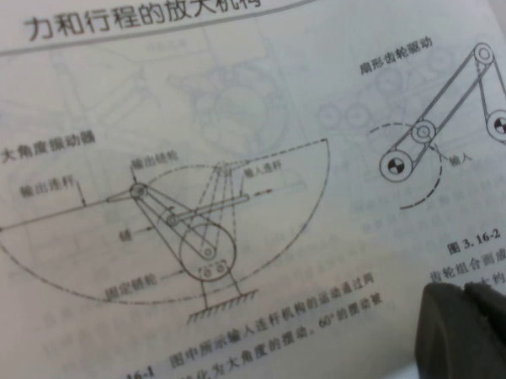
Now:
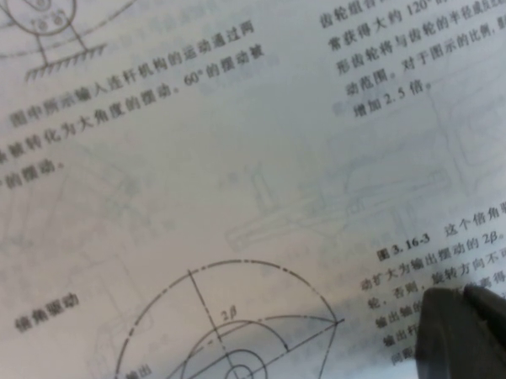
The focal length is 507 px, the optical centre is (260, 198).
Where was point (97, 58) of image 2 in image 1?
[249, 302]
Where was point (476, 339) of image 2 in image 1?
on the gripper
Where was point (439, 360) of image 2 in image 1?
on the gripper
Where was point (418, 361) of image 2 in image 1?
on the gripper
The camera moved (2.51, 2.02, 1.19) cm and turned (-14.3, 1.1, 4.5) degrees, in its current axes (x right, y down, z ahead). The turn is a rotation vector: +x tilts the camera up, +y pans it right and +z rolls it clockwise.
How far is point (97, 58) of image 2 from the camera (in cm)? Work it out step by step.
Same point in image 1: (249, 302)
Lens distortion: small
With the camera's turn undone = (249, 302) rotated by (14.3, -1.1, -4.5) degrees = (243, 175)
Parallax in x = 243 - 97 = 146 px
Pixels from centre = 243 - 260 = -17 px
Depth = (focal length × move right - pixels from centre × move ahead) / parallax = (507 × 2.51 - (-17) × 1.19) / 146 = (1272.57 - (-20.23)) / 146 = 1292.8 / 146 = 8.9 cm
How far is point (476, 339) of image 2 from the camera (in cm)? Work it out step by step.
Same point in image 1: it moves with the camera, so can't triangulate
Depth ≈ 8.7 cm
